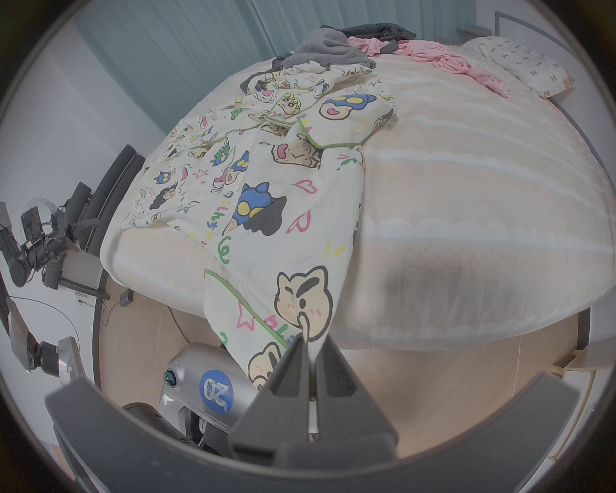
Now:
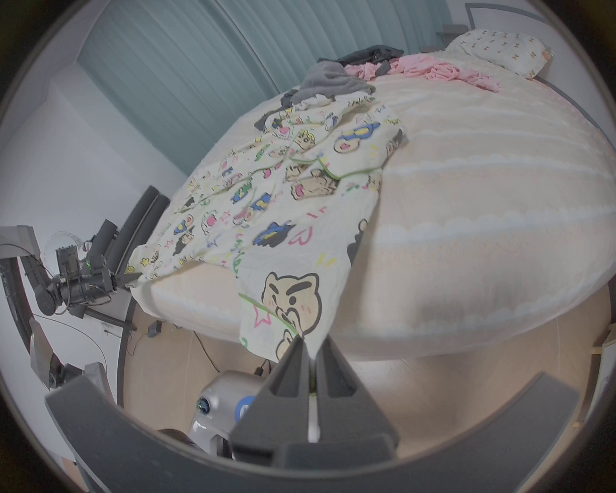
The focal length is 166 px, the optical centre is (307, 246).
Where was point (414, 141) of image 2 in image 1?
[403, 124]
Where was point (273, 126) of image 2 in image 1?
[257, 88]
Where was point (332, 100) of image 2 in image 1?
[327, 69]
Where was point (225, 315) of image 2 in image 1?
[179, 293]
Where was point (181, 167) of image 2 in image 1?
[161, 126]
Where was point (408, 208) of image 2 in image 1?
[380, 198]
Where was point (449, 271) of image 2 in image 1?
[412, 277]
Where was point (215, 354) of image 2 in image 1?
[185, 324]
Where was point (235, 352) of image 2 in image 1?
[204, 323]
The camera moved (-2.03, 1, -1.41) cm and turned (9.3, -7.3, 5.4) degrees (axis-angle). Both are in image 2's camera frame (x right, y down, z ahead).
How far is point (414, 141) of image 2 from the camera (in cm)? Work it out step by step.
Same point in image 1: (403, 124)
Lens distortion: too large to triangulate
Depth by eye ~ 16.8 cm
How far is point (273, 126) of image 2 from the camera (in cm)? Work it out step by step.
Same point in image 1: (257, 88)
Lens distortion: too large to triangulate
Depth by eye ~ 34.8 cm
